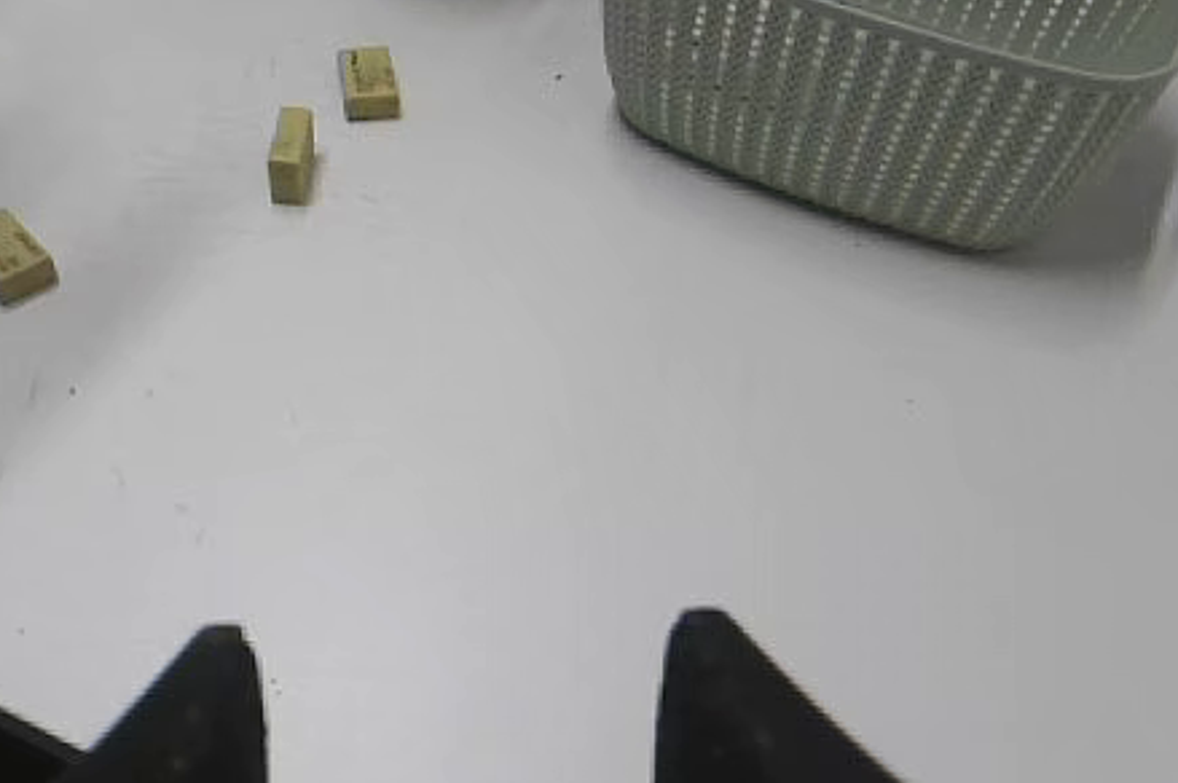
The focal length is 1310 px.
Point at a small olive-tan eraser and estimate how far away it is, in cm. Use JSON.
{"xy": [293, 143], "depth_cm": 48.1}
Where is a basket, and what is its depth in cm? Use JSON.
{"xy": [908, 36], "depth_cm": 42.1}
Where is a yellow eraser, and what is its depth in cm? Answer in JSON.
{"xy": [6, 258], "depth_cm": 45.1}
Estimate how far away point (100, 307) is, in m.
0.453
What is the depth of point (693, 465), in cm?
42.1
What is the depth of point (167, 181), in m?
0.495
